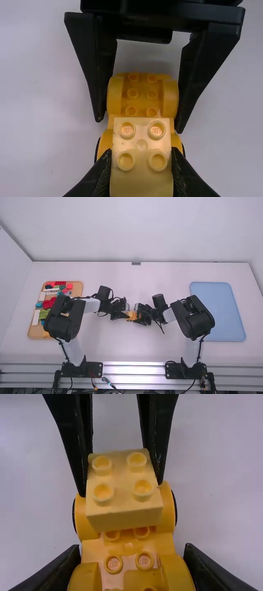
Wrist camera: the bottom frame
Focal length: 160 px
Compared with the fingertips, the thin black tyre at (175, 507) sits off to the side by 2.5 cm to the right.
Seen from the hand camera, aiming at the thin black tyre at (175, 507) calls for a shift up.
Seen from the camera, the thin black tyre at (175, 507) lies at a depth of 9.6 cm.
